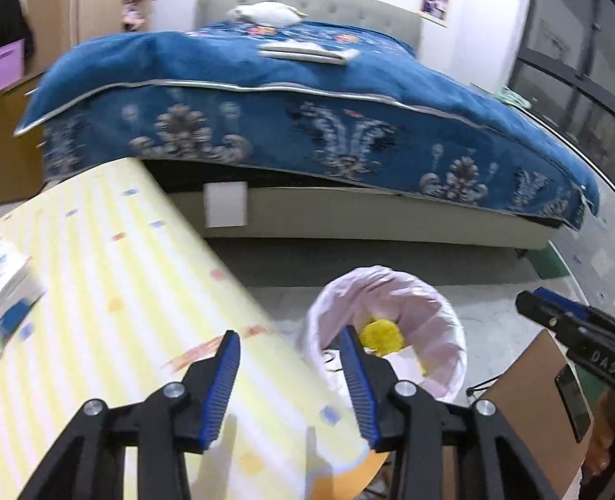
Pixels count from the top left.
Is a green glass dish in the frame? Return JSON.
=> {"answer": false}
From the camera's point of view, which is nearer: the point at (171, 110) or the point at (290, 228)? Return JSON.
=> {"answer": "point at (171, 110)"}
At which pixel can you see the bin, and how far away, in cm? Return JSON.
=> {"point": [435, 309], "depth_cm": 44.9}
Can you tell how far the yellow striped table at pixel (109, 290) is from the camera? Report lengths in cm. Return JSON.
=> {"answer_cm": 18.7}
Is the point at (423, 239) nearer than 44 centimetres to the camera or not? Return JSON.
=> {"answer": false}
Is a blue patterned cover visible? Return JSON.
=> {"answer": true}
